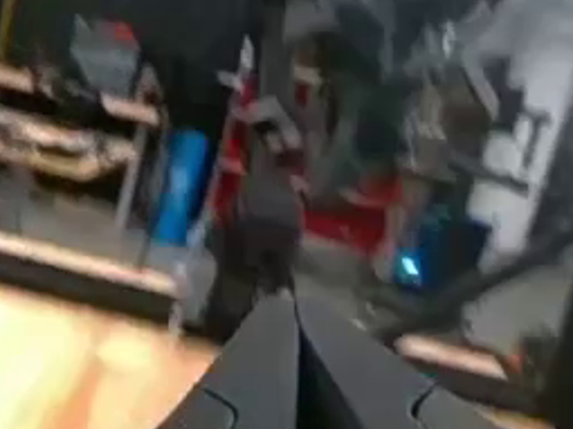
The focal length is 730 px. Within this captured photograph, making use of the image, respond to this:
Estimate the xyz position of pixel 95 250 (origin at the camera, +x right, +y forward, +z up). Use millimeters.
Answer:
(-1077, 4012, -202)

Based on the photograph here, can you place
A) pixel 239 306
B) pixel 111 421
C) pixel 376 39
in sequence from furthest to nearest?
pixel 239 306 > pixel 111 421 > pixel 376 39

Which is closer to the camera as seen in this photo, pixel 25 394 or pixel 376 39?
pixel 376 39

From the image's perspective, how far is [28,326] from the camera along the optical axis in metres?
0.674

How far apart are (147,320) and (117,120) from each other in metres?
4.096

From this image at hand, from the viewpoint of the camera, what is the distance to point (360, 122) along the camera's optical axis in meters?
0.505

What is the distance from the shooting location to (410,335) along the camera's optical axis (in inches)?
30.86

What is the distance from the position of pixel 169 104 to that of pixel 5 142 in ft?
9.109

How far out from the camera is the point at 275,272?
0.768m

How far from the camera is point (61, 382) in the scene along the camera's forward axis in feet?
1.919

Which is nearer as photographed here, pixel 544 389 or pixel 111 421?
pixel 111 421

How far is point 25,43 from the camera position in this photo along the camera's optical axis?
4.973 meters

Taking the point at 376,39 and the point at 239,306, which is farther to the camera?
the point at 239,306

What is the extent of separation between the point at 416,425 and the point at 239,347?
26 millimetres

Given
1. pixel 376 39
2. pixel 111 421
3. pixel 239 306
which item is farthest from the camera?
pixel 239 306

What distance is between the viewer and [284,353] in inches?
3.32

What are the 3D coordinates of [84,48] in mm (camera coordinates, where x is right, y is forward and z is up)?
(-1436, 5030, 1174)

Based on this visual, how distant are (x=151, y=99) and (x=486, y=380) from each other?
429.9cm

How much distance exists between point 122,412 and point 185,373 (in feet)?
0.359

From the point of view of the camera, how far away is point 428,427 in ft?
0.220

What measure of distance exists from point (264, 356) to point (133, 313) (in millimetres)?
720

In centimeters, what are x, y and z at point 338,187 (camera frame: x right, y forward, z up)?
(3.4, 51.0, 1.9)

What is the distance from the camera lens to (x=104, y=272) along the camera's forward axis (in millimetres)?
877
